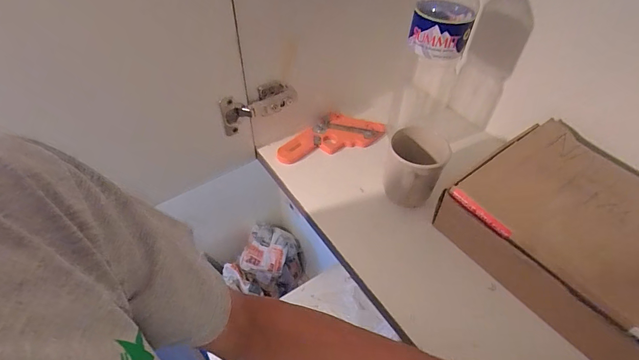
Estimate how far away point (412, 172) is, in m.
0.42
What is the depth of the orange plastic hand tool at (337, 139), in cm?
57.7
